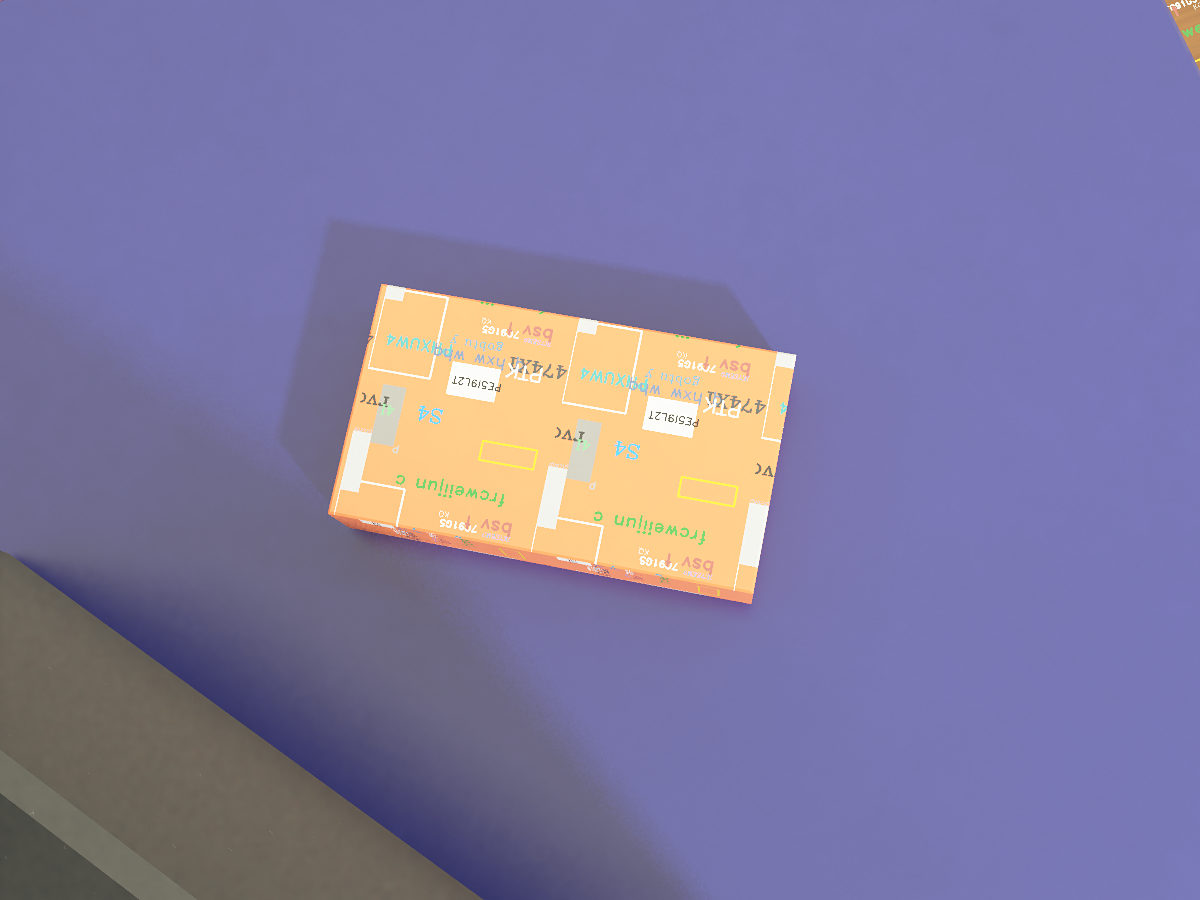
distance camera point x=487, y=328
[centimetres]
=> I'd estimate 52.4 cm.
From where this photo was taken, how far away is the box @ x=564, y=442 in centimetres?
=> 51.5 cm, roughly.
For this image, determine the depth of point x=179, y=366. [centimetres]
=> It's about 56.4 cm away.
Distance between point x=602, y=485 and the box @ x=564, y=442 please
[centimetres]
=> Estimated: 1.9 cm.
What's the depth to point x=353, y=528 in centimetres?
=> That's 54.6 cm.
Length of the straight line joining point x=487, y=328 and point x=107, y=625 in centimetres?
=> approx 16.8 cm
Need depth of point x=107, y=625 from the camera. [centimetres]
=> The depth is 54.5 cm.
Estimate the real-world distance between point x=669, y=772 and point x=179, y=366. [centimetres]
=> Best guess: 22.5 cm.
